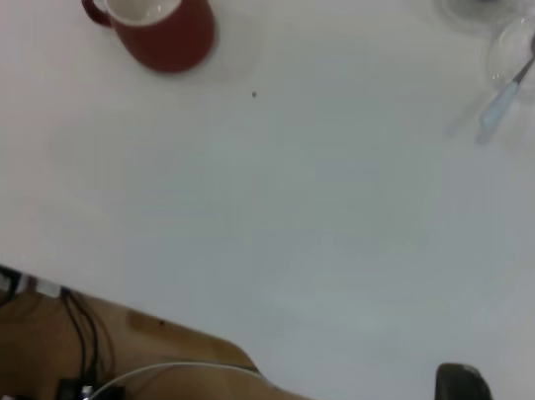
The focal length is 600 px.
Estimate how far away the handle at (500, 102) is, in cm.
57.8
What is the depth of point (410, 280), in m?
0.533
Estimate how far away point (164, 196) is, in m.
0.571
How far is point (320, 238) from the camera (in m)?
0.549
